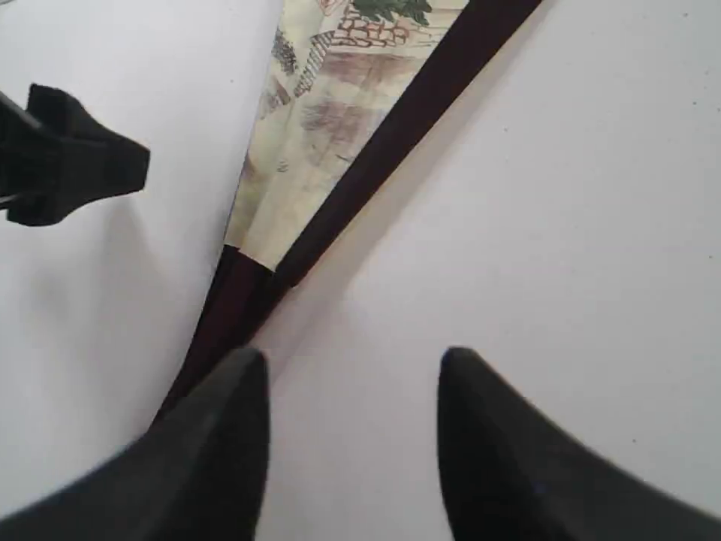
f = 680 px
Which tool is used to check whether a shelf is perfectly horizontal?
A spirit level
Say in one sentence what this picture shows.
A mostly closed folding fan with a painted scene and dark sticks lies on a white surface, with black gripper parts at the edges of the view.
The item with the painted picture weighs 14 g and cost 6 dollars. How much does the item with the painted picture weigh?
It weighs 14 g.
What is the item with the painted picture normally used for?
Cooling yourself by moving air
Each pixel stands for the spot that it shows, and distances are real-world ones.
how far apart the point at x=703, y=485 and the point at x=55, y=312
0.342 m
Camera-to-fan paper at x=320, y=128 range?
0.320 m
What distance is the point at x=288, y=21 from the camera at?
0.354 m
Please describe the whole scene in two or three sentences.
A folding fan with dark sticks and a cream, painted leaf lies diagonally on a plain white surface. Two blurry black gripper fingers reach in from the bottom of the view. Another black, angular part comes in from the left, near the fan.
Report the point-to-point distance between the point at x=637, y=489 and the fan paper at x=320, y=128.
0.267 m
